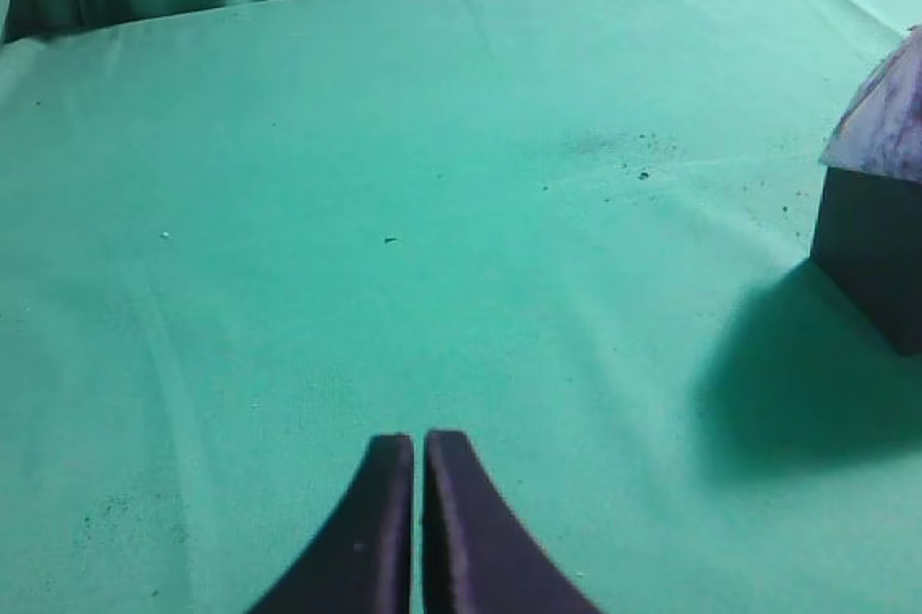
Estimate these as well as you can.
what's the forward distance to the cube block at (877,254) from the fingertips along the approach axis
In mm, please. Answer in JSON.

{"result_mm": 175}

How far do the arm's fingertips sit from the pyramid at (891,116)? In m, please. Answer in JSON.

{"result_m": 0.230}

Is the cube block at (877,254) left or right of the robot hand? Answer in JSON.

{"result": "right"}

